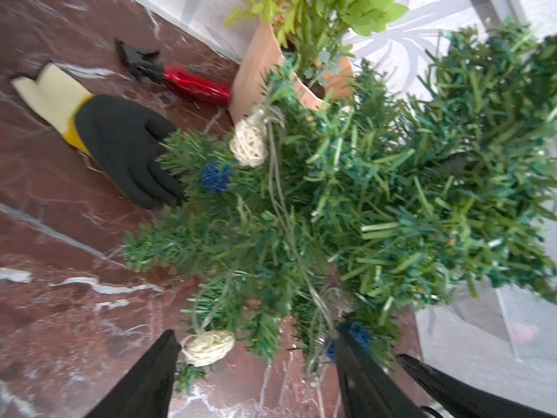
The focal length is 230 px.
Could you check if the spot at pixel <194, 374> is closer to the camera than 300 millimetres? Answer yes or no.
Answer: Yes.
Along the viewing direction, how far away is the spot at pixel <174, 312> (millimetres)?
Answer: Roughly 321 millimetres from the viewpoint.
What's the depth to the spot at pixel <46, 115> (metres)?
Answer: It's roughly 0.274 metres from the lens.
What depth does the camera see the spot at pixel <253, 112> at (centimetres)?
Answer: The depth is 15.0 centimetres.
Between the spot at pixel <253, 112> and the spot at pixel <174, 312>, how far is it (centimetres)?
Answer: roughly 29.2 centimetres
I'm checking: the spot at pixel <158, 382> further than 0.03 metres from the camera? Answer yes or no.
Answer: Yes.
